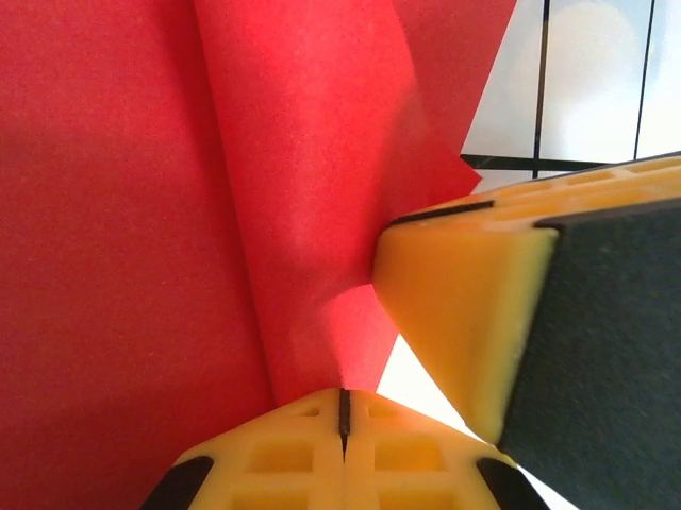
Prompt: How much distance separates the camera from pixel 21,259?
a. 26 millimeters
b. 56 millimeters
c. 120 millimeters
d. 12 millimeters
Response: b.

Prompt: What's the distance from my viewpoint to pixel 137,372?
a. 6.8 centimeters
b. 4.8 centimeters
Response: a.

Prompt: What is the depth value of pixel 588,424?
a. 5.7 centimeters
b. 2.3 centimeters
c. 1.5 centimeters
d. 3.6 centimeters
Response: a.

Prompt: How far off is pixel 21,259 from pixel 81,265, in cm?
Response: 0.7 centimeters

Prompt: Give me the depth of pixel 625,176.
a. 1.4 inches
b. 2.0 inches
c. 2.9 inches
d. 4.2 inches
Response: c.

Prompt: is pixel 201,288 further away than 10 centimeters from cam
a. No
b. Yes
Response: a.

